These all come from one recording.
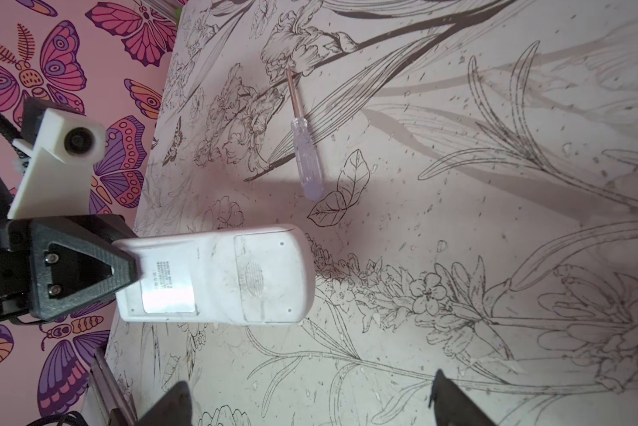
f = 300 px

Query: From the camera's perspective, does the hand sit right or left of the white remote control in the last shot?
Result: right
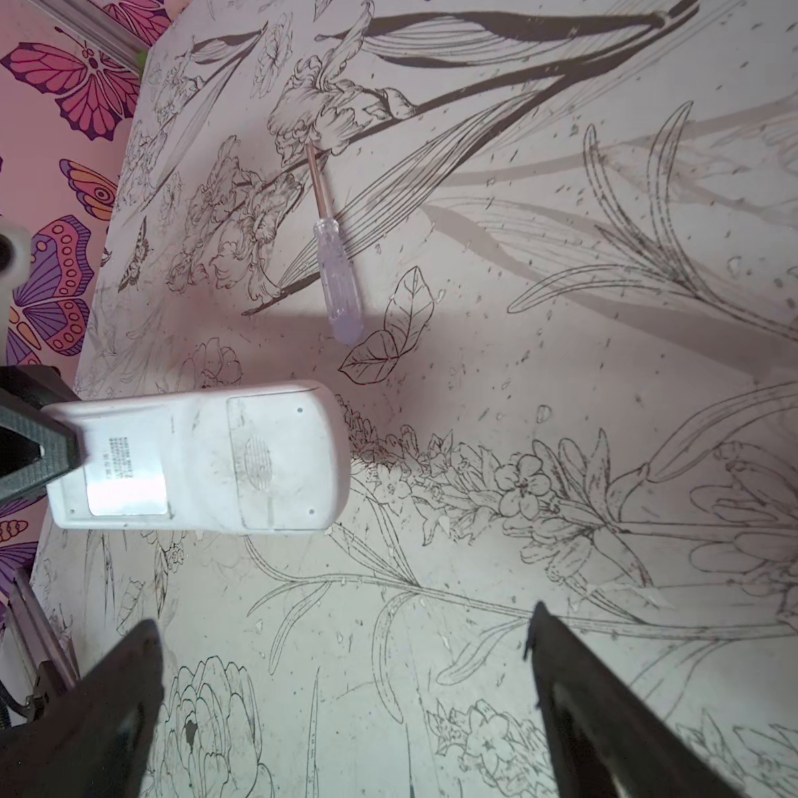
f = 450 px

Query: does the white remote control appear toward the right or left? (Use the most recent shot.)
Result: left
